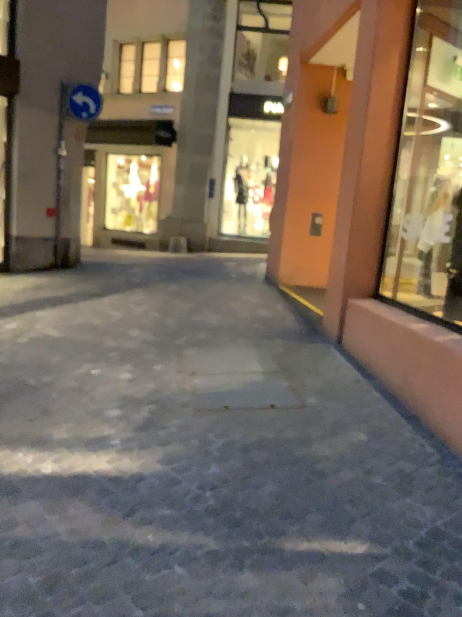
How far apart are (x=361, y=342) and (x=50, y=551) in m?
3.01

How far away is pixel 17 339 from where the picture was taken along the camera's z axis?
5014 mm

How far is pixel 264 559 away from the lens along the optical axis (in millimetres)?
2139

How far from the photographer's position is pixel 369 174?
16.1ft

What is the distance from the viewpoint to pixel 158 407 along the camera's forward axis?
11.8 ft

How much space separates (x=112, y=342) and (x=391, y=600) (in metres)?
3.46

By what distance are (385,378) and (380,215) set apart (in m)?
1.58

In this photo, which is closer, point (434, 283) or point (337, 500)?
point (337, 500)

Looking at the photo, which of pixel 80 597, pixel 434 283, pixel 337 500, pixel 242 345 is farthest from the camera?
pixel 242 345

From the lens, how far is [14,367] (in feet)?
14.2

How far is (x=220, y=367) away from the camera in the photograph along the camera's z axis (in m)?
4.40

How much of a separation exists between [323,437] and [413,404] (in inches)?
27.9

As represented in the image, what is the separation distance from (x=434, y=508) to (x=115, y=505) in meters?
1.39

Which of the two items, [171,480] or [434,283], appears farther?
[434,283]

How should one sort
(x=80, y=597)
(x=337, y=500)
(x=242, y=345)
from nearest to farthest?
(x=80, y=597), (x=337, y=500), (x=242, y=345)

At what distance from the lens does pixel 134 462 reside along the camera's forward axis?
2.89 metres

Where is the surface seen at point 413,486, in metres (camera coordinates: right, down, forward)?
(0.85, 0.83, 2.72)

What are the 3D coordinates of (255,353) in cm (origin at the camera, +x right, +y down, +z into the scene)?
(20, 37, 474)

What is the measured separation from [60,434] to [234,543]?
135 cm

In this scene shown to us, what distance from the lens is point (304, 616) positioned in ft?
6.06

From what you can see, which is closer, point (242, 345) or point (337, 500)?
point (337, 500)

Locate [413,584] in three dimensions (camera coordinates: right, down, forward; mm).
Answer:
(644, 973, 2045)

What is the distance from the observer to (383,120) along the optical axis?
15.8ft
